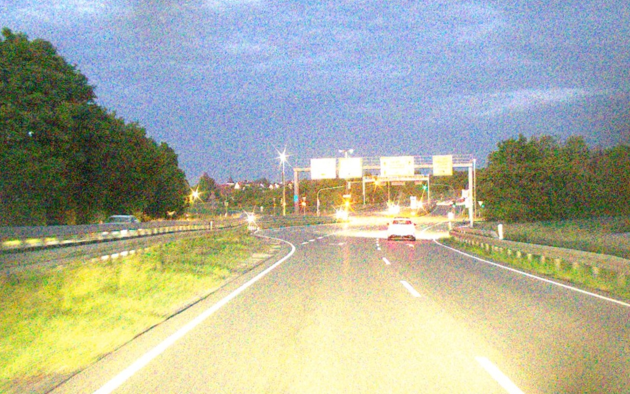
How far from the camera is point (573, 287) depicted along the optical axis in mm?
19067

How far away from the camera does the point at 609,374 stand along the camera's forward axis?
859cm

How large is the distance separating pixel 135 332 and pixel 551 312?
6389 mm

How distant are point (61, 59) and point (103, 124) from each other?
967cm

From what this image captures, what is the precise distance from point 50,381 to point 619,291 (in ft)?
42.3

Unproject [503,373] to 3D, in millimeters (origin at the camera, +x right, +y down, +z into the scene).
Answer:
(1806, 1610, 8702)

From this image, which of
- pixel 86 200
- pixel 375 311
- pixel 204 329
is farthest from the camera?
pixel 86 200

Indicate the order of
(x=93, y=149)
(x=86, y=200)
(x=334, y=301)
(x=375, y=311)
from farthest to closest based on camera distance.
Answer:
(x=86, y=200), (x=93, y=149), (x=334, y=301), (x=375, y=311)

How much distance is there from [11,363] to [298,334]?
3.87 m

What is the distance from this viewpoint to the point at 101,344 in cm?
1044

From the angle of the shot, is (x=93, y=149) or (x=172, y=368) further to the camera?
(x=93, y=149)

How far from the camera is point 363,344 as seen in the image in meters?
10.7

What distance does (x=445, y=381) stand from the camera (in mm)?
8312

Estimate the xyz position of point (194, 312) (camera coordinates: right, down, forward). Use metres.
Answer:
(-1.87, 1.72, 14.35)

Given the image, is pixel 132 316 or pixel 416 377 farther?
pixel 132 316

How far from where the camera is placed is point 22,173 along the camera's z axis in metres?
55.6

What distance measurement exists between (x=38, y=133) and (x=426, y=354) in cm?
5021

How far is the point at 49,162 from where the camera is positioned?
190 ft

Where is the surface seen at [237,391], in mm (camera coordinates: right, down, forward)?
(-665, 1591, 7918)

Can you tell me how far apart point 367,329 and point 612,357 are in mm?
3521

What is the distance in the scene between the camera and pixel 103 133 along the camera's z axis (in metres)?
66.3

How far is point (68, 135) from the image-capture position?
58998mm

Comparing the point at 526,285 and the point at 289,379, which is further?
the point at 526,285
